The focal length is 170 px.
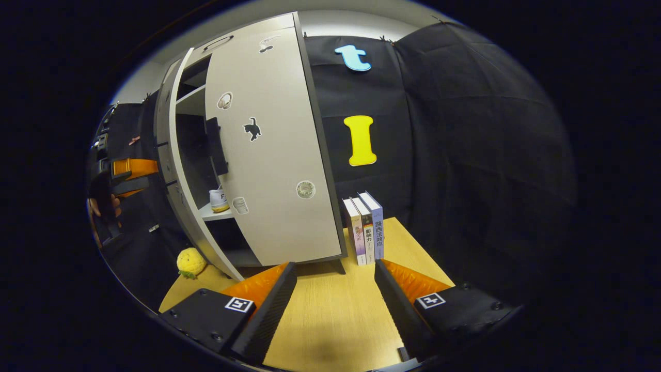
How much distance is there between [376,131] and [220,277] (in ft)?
3.663

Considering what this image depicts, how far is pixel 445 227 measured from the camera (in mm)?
731

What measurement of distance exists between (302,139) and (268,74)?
0.208 meters

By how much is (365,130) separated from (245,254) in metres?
0.853

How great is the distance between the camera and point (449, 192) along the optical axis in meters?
0.684

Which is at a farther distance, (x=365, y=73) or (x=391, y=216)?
(x=391, y=216)

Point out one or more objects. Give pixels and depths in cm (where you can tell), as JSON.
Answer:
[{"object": "yellow plush toy", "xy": [191, 261]}, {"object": "white shoe", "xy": [218, 200], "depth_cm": 40.1}, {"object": "wooden table", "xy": [330, 310], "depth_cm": 35.3}]

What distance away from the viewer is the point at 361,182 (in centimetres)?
89.0

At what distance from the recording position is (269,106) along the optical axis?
0.971 feet

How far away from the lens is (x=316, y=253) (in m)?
0.443

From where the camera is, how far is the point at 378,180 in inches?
35.45

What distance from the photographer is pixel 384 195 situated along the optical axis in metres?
0.938

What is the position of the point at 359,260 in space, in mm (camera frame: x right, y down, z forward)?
(100, 281, 524)

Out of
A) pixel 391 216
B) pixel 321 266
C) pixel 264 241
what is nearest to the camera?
pixel 264 241

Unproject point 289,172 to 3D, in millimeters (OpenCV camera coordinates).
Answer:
(-94, -46, 355)

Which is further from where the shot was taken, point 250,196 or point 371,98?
point 371,98

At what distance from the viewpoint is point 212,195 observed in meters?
0.395

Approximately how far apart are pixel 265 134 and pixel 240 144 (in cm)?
6.4
